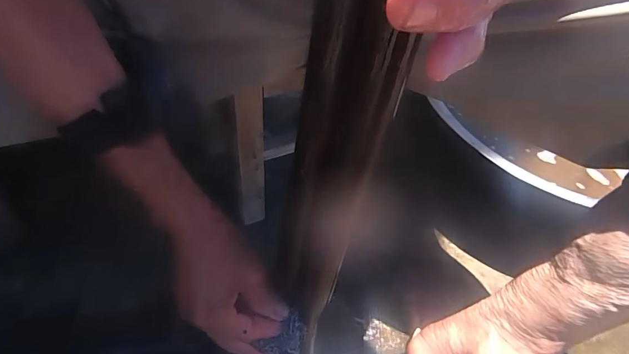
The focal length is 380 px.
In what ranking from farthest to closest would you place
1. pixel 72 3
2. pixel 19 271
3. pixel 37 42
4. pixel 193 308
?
pixel 19 271 > pixel 193 308 > pixel 72 3 > pixel 37 42

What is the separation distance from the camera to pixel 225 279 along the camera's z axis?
0.903 ft

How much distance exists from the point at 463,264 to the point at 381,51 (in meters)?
0.465

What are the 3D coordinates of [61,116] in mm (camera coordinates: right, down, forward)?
(-148, -35, 220)

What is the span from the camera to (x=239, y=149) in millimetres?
426

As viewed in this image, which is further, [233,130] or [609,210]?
[233,130]

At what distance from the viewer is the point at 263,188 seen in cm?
49.9

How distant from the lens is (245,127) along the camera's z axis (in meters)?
0.405

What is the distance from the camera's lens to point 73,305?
470 millimetres

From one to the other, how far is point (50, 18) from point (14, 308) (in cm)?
41.2

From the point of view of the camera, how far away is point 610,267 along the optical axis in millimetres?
278

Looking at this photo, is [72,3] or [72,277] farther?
[72,277]

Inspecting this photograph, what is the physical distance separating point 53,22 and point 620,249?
0.398 m

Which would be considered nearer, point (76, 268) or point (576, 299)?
point (576, 299)

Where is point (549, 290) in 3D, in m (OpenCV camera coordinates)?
(0.194, 0.094, 0.310)

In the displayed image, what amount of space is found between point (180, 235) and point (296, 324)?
0.392 ft

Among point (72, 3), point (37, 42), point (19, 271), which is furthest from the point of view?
point (19, 271)

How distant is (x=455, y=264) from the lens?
0.549m

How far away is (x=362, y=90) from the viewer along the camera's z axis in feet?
0.554

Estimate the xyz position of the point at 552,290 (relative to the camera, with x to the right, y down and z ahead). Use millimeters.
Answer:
(195, 93, 308)

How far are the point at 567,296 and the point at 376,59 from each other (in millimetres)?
267

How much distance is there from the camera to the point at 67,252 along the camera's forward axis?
49.8 cm
